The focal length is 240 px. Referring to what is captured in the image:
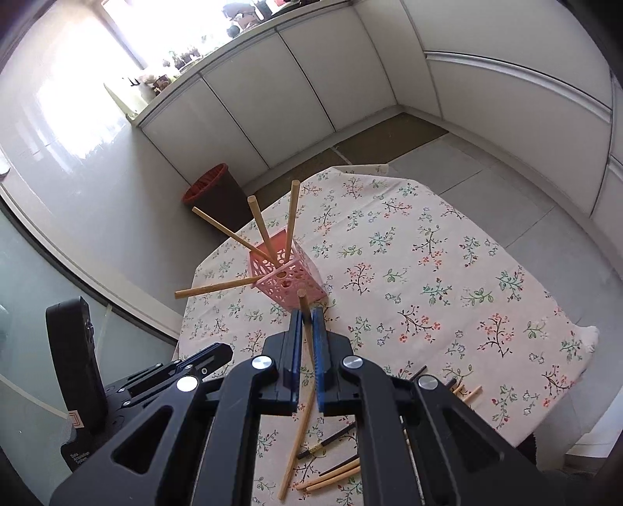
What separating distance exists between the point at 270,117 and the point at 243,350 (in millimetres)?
1054

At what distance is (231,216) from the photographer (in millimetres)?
1043

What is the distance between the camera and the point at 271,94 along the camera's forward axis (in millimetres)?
931

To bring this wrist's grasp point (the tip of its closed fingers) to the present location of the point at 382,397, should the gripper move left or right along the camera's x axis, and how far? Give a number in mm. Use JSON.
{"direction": "right", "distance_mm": 20}

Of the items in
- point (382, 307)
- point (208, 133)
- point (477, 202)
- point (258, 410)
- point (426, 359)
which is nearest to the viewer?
point (258, 410)

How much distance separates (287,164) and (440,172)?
786 millimetres

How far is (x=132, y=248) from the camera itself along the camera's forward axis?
606 mm

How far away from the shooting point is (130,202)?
0.665 m

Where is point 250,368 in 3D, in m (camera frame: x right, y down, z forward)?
(-0.018, 0.036, 0.071)

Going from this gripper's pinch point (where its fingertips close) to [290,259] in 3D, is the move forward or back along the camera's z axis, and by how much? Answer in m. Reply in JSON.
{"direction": "forward", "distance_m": 0.195}

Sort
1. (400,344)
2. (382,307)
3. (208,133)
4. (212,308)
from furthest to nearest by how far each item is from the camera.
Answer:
(208,133) → (212,308) → (382,307) → (400,344)

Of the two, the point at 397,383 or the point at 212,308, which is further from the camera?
the point at 212,308

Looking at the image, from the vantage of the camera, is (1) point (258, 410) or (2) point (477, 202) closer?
(1) point (258, 410)

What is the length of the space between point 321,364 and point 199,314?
497mm

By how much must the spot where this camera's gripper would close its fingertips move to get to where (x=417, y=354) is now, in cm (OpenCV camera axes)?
(13.1, 8.0, 12.2)

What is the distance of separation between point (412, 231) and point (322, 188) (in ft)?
0.802

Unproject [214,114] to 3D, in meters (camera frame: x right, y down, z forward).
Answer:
(-0.438, -0.677, 0.927)

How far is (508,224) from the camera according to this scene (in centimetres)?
51.1

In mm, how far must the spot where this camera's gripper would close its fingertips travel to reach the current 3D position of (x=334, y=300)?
235

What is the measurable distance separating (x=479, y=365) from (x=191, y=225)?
1111mm

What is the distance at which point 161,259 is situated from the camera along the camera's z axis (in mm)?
720

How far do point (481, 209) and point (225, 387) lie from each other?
0.787 metres

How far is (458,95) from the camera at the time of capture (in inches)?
23.34

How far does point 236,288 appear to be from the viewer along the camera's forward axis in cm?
48.2

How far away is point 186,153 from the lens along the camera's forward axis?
1.018 metres

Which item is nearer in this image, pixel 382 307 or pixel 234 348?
pixel 382 307

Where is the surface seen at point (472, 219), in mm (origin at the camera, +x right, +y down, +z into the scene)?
(490, -113, 587)
